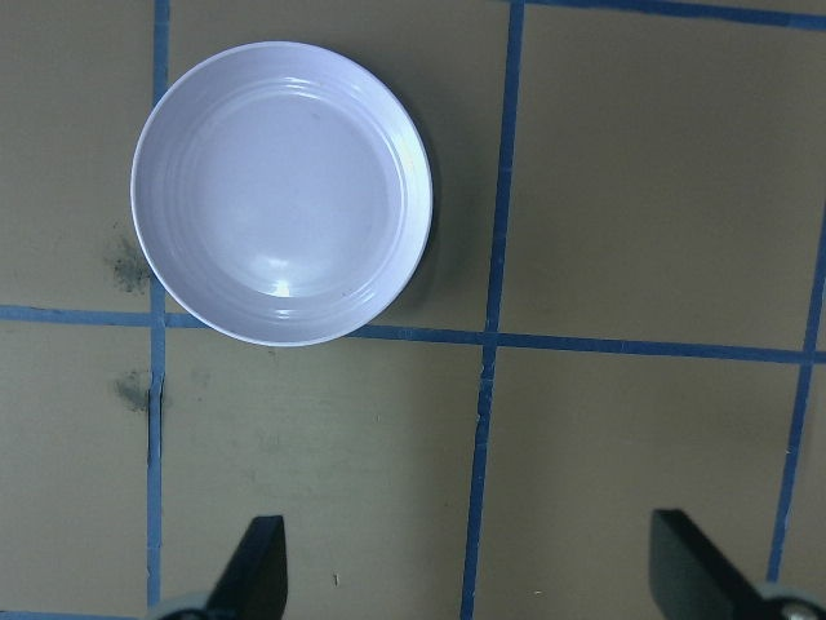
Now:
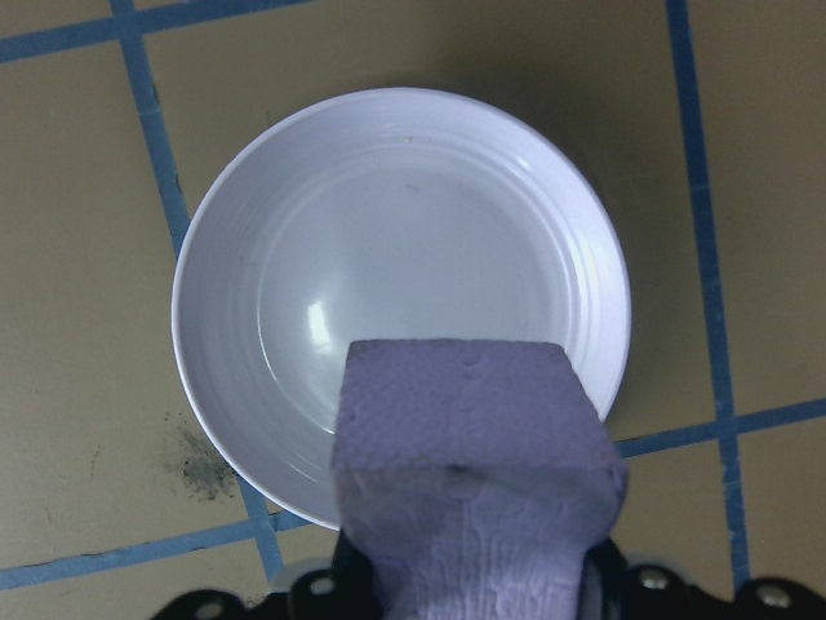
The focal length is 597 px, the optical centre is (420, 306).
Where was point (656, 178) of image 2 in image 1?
[477, 156]
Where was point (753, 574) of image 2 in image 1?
[488, 451]
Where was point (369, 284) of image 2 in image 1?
[272, 172]
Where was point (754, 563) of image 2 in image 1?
[491, 442]
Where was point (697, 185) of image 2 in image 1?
[503, 168]
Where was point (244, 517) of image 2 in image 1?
[147, 310]
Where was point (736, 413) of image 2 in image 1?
[498, 331]
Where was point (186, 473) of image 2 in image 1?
[117, 268]
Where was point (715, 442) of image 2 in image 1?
[480, 347]
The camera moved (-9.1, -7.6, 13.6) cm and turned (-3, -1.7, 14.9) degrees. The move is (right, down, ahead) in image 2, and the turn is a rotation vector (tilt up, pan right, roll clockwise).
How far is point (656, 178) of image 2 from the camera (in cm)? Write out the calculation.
Match in image 1: (477, 156)
Lens distortion: small
With the camera's turn undone = (477, 156) rotated by (3, 1.7, -14.9) degrees = (450, 110)
Parallax in x = 450 - 656 = -206 px
Pixels from centre = 450 - 420 = 30 px
Depth = (focal length · move right - pixels from centre · move ahead) / parallax = (597 · (-9.1) - 30 · 13.6) / (-206) = (-5432.7 - 408) / (-206) = -5840.7 / (-206) = 28.4 cm
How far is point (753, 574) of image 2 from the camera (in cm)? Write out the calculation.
Match in image 1: (488, 451)
Lens distortion: small
With the camera's turn undone = (488, 451) rotated by (3, 1.7, -14.9) degrees = (536, 395)
Parallax in x = 536 - 753 = -217 px
Pixels from centre = 536 - 420 = 116 px
Depth = (focal length · move right - pixels from centre · move ahead) / parallax = (597 · (-9.1) - 116 · 13.6) / (-217) = (-5432.7 - 1577.6) / (-217) = -7010.3 / (-217) = 32.3 cm
